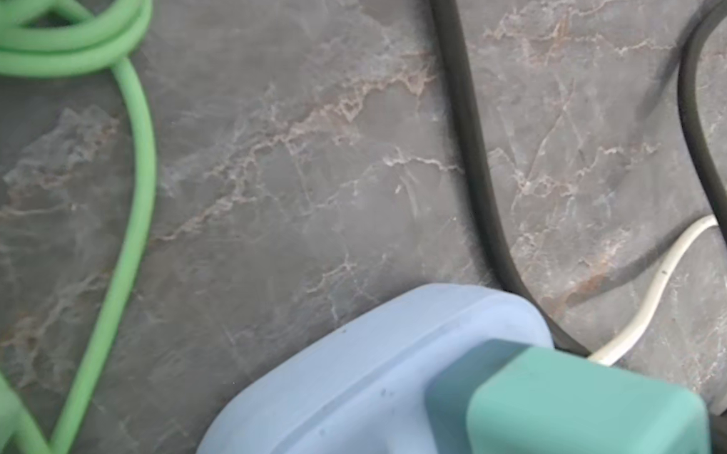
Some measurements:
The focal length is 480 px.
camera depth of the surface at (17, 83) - 89mm
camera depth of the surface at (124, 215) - 99mm
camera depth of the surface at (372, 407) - 94mm
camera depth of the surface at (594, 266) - 188mm
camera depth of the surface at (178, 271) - 104mm
